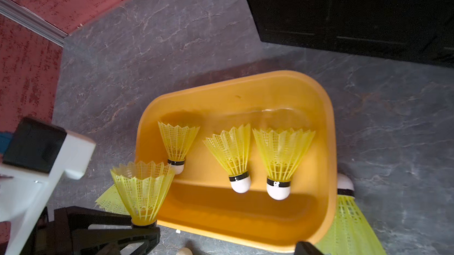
Q1. How far forward is the neon yellow-green plastic shuttlecock @ column 142, row 181, measured from the fingertips along where the gripper points?
A. 158 mm
B. 82 mm
A1. B

Q2. Tell me the gap between the fingertips and the orange-yellow plastic storage box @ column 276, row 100.
A. 381 mm
B. 193 mm
C. 49 mm
D. 97 mm
A2. B

Q3. Say whether the arm needs to shift left or right to align with the neon yellow-green plastic shuttlecock @ column 142, row 181.
A. left
B. right
A3. A

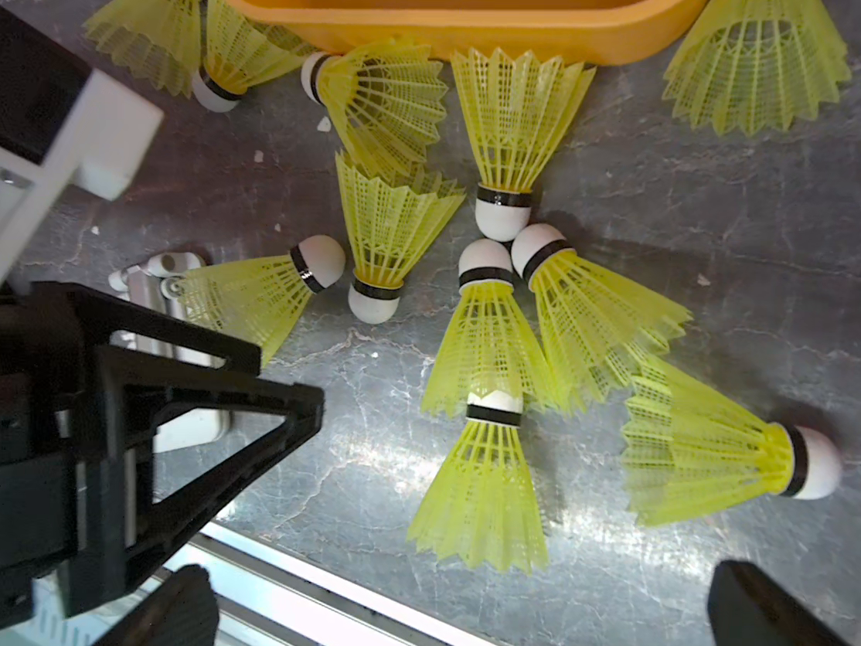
Q4. How far forward is the shuttlecock @ column 756, row 67, measured from the fingertips along where the gripper points?
A. 702 mm
B. 259 mm
C. 158 mm
D. 427 mm
A4. C

Q5. Say whether the arm needs to shift left or right to align with the shuttlecock @ column 756, row 67.
A. left
B. right
A5. B

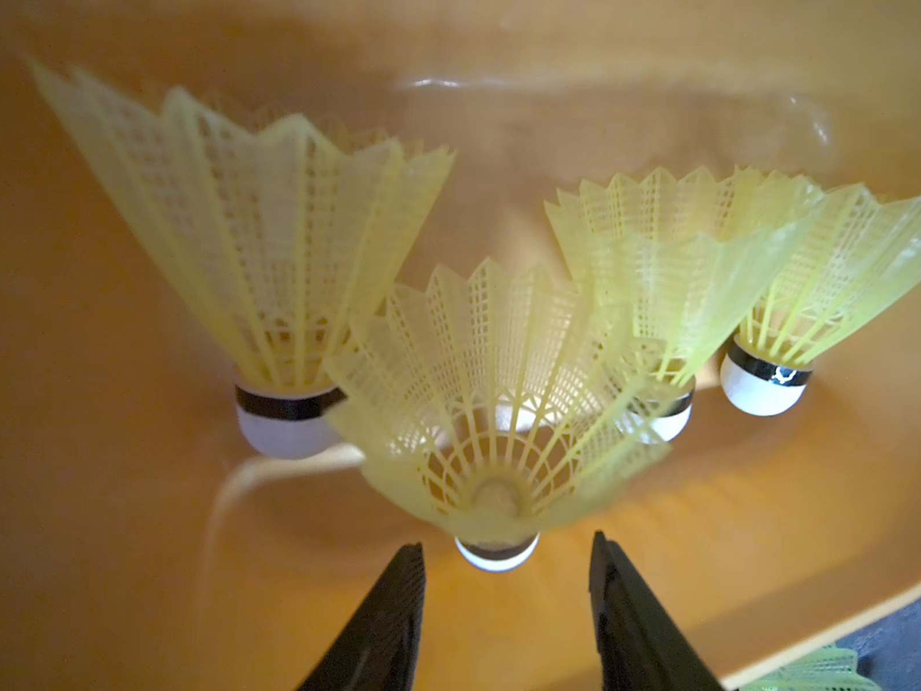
Q6. How far forward is the shuttlecock @ column 871, row 248, measured from the fingertips along where the gripper points?
A. 39 mm
B. 20 mm
C. 75 mm
D. 146 mm
A6. A

Q7. Say whether the arm needs to shift left or right to align with the shuttlecock @ column 871, row 248.
A. left
B. right
A7. B

